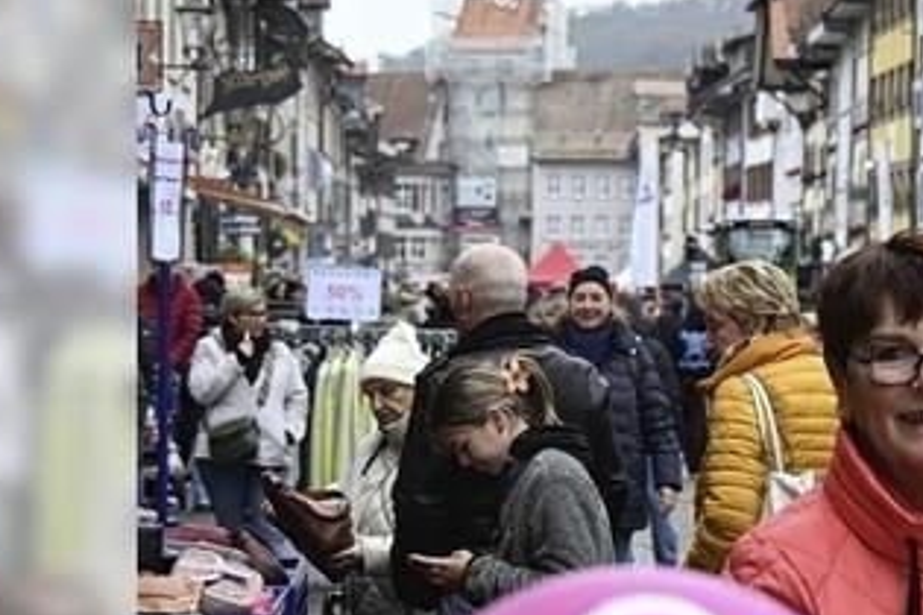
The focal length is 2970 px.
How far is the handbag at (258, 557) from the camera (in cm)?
723.0
